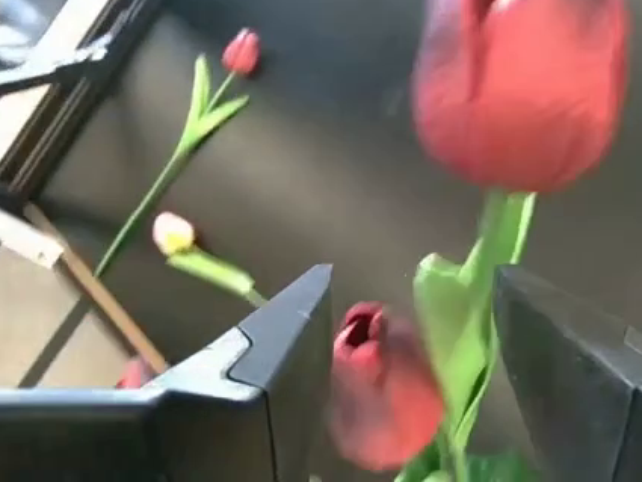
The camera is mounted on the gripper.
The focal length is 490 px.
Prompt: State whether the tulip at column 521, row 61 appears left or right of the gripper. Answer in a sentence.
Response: To line up with the tulip at column 521, row 61, the gripper must shift right.

